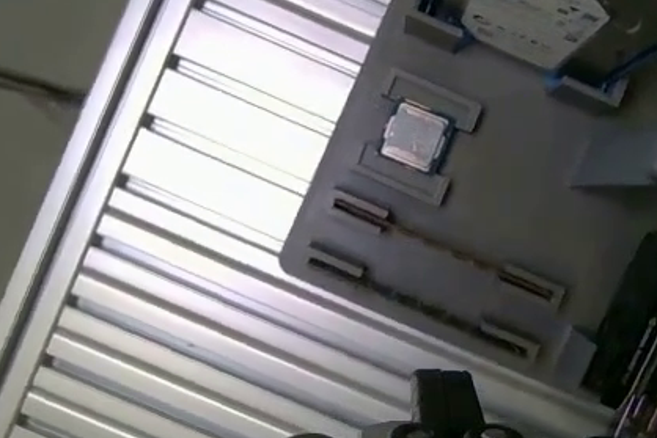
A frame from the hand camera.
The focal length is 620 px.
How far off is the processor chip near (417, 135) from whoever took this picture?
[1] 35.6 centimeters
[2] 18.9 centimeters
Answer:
[1] 35.6 centimeters
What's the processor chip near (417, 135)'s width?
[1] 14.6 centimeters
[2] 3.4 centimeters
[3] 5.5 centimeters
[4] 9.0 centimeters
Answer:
[2] 3.4 centimeters
